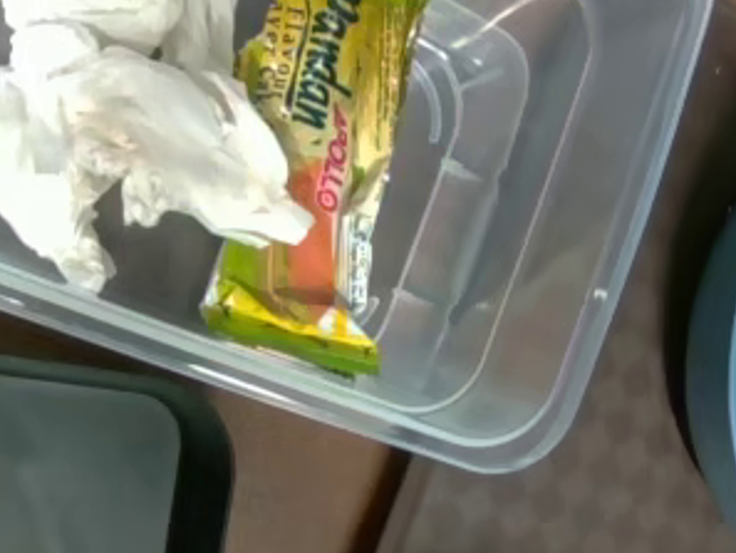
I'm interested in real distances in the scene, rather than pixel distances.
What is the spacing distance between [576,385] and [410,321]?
0.099 m

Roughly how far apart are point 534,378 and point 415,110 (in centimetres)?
11.8

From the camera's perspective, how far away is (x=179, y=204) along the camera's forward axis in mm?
207

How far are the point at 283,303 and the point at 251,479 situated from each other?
0.062 meters

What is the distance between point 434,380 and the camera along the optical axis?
0.269 meters

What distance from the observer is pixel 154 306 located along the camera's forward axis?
0.238 metres

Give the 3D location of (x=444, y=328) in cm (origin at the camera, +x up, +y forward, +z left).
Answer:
(-1.8, 27.1, -2.5)

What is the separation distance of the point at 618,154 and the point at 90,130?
0.412 ft

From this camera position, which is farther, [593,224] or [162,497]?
[162,497]

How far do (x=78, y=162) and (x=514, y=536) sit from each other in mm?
189

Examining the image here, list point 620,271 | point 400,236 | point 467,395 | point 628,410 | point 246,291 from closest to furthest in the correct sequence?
1. point 620,271
2. point 467,395
3. point 246,291
4. point 400,236
5. point 628,410

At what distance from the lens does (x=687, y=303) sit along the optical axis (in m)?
0.304

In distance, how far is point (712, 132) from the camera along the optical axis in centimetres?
31.0

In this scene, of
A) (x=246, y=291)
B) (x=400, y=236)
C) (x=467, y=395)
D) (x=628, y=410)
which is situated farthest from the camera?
(x=628, y=410)

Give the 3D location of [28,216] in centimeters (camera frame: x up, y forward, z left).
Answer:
(1.5, 20.5, 8.8)

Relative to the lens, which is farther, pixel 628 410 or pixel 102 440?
pixel 628 410

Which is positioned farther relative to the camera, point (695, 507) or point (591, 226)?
point (695, 507)

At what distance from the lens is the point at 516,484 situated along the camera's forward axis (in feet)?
0.915

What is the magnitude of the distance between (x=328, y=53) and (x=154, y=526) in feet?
0.493

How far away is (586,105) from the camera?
207 millimetres

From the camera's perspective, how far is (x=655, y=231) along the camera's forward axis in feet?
0.984

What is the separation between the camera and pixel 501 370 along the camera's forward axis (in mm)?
200

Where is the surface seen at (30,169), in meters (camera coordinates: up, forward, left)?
(0.026, 0.198, 0.084)
